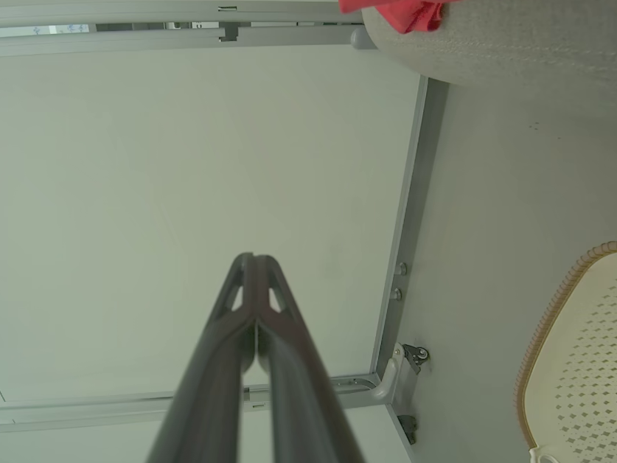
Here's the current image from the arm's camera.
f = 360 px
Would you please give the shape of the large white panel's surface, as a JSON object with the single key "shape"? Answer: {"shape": "rectangular"}
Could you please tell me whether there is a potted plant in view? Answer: No, there is no potted plant in view.
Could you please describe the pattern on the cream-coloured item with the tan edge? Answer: Rows of small holes
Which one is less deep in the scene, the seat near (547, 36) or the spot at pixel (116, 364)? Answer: the seat near (547, 36)
